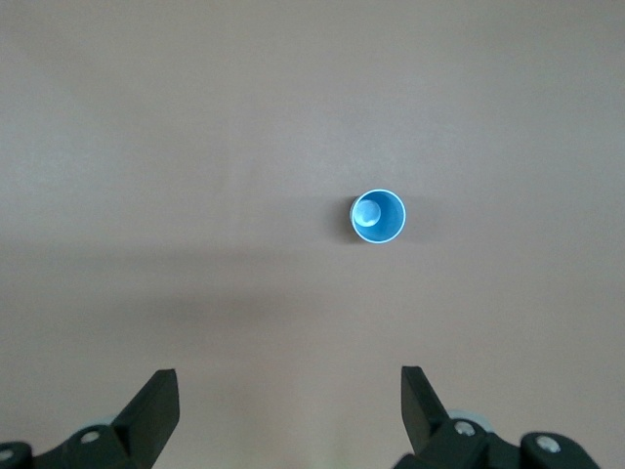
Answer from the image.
Is the width of the cup at 378,212 above 4 centimeters? (yes/no)
yes

